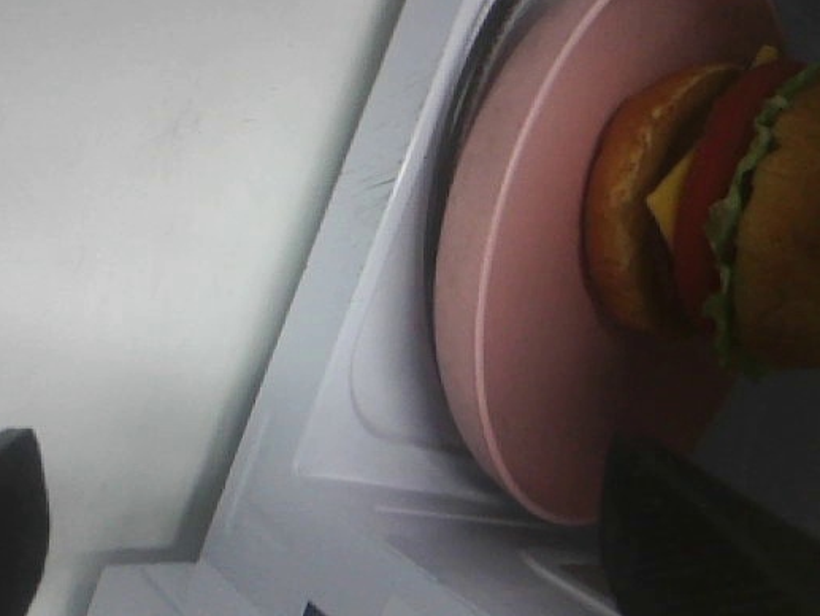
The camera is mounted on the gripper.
1. Is the gripper pointing at the pink plate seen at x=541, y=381 tightly enough, meaning within 51 mm? Answer yes or no.
No
2. How far do the fingertips need to slide left or right to match up with the burger?
124 mm right
3. Robot self-check: advance 240 mm in gripper direction; still short of the burger? Answer yes or no.
No
